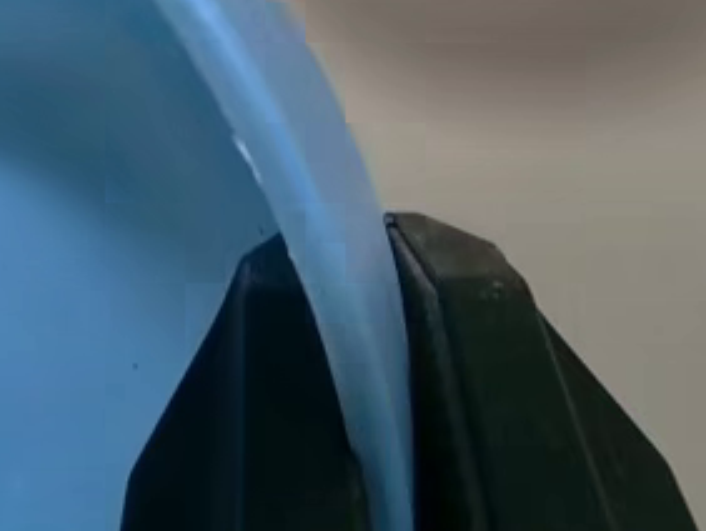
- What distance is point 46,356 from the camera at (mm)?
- about 126 mm
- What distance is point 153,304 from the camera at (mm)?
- about 117 mm
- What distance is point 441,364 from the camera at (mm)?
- about 69 mm
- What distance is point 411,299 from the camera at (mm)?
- about 75 mm
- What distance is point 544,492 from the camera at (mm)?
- about 63 mm
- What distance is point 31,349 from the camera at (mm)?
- about 127 mm
